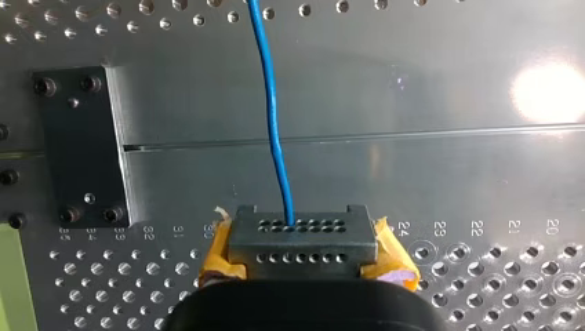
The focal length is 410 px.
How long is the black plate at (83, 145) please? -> Roughly 9.8 cm.
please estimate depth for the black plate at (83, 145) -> Close to 25.7 cm.
